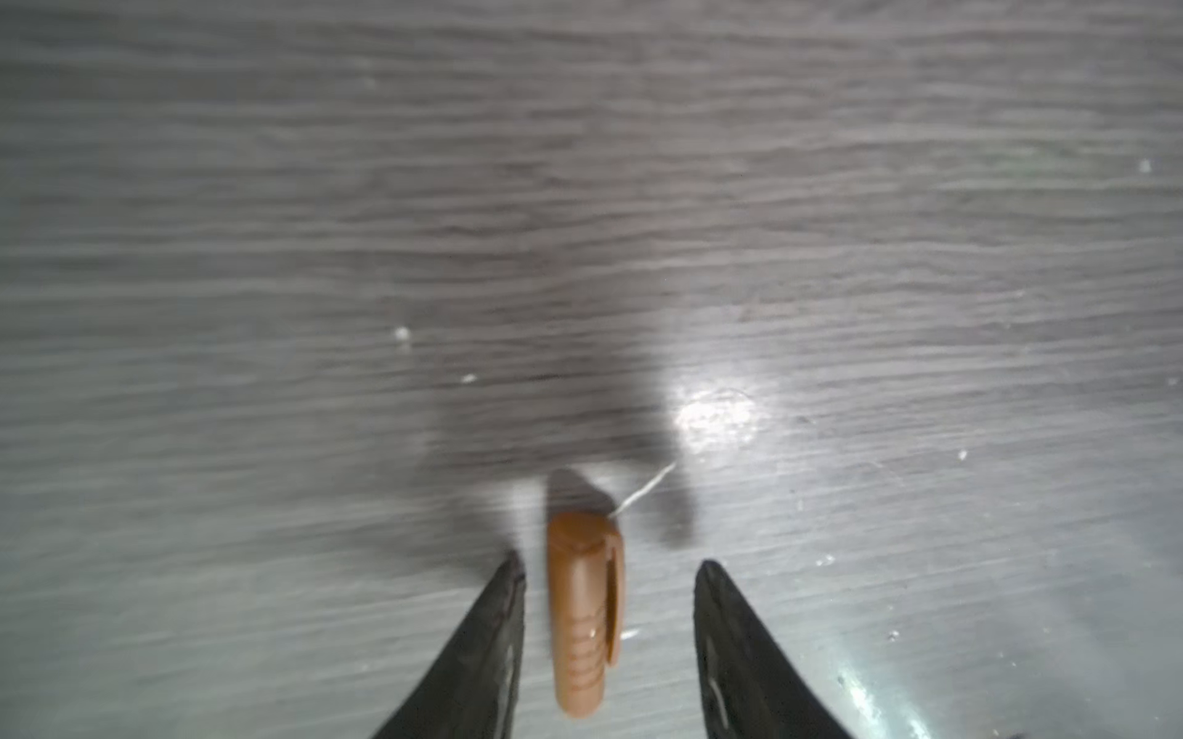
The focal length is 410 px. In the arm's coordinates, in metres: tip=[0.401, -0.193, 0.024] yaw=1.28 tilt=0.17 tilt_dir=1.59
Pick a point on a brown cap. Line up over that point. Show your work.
Brown cap: pixel (580, 614)
Spot straight below the gripper: (602, 588)
Error right in the picture: about -0.006 m
Error up in the picture: about 0.001 m
Picture right, in the arm's axes = (cos(yaw), sin(yaw)) = (cos(1.28), sin(1.28)) = (0.287, 0.958)
Picture up, in the arm's axes = (-sin(yaw), cos(yaw)) = (-0.958, 0.287)
Move = error right * picture right + error up * picture up = -0.006 * (0.287, 0.958) + 0.001 * (-0.958, 0.287) = (-0.003, -0.005) m
New position = tip + move = (0.401, -0.193) + (-0.003, -0.005) = (0.398, -0.198) m
Distance to move = sqrt((-0.003)^2 + (-0.005)^2) = 0.006 m
Lined up to begin with (within 0.02 m)? 0.006 < 0.02, so yes
